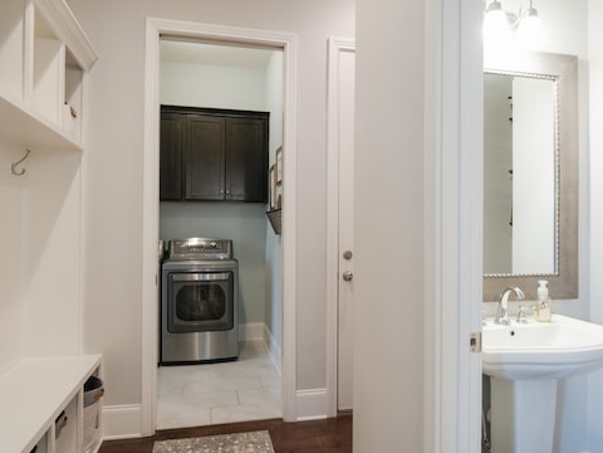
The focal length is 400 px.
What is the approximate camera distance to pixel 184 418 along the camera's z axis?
8.26 feet

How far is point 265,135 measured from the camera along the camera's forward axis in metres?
4.02

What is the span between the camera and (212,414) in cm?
258

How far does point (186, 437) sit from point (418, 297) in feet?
6.07

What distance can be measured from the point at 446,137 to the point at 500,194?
1.11 m

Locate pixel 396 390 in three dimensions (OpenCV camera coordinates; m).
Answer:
(0.29, 0.51, 1.23)

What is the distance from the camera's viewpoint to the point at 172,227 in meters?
4.09

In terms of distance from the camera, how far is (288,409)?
2466 mm

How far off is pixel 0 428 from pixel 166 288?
6.78 feet

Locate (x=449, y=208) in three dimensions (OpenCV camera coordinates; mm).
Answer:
(362, -45, 974)

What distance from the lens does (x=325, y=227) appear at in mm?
2540

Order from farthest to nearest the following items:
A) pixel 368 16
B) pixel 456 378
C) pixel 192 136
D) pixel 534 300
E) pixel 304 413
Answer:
pixel 192 136, pixel 304 413, pixel 534 300, pixel 368 16, pixel 456 378

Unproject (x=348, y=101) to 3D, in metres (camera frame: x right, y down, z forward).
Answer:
(0.30, -0.80, 2.56)

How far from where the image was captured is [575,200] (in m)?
1.94

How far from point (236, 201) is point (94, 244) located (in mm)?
1874

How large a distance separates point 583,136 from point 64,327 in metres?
2.82

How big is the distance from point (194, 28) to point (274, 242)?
6.53 feet

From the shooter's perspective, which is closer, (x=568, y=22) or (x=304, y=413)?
(x=568, y=22)

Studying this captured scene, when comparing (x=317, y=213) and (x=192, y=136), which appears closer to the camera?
(x=317, y=213)

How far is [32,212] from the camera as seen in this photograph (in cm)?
210

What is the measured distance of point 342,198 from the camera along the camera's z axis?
2.56 m

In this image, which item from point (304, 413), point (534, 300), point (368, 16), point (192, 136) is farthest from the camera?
point (192, 136)

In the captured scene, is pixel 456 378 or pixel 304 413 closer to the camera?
pixel 456 378
